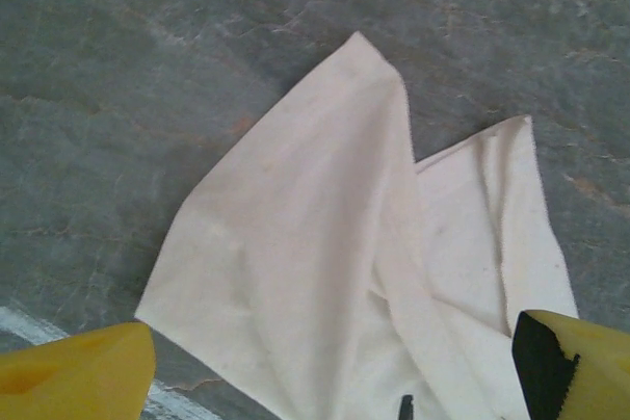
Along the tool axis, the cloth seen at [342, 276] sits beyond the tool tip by 11.5 cm.
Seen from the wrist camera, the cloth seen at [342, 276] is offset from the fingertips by 0.6 cm to the right.
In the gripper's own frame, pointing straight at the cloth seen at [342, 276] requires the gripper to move down.
